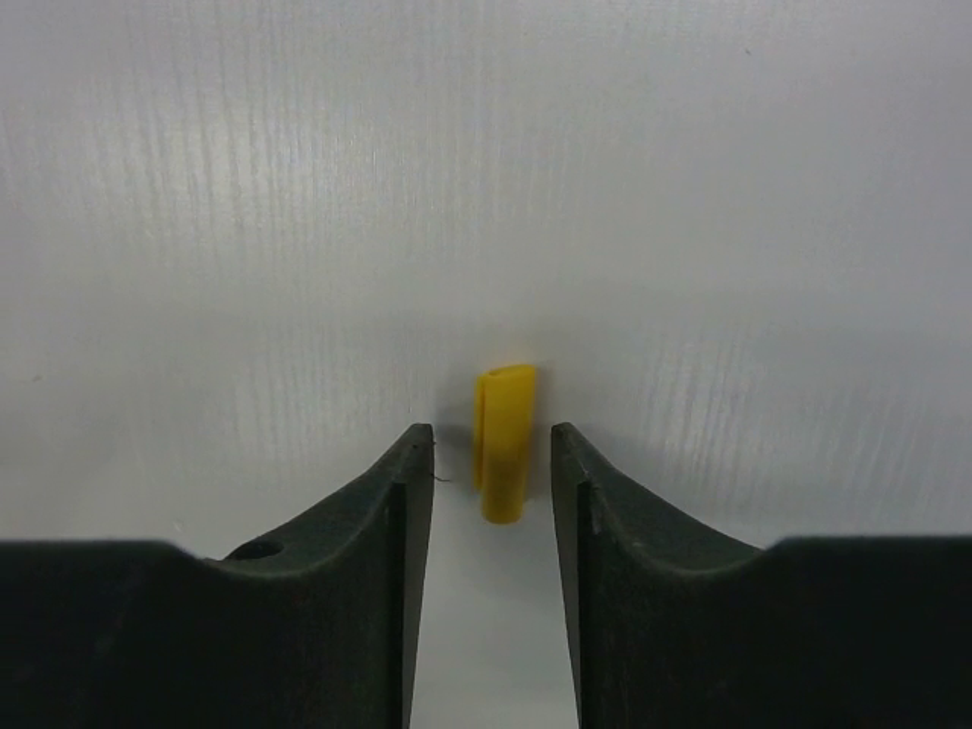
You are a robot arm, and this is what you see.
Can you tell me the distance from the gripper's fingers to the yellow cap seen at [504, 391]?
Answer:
0.5 inches
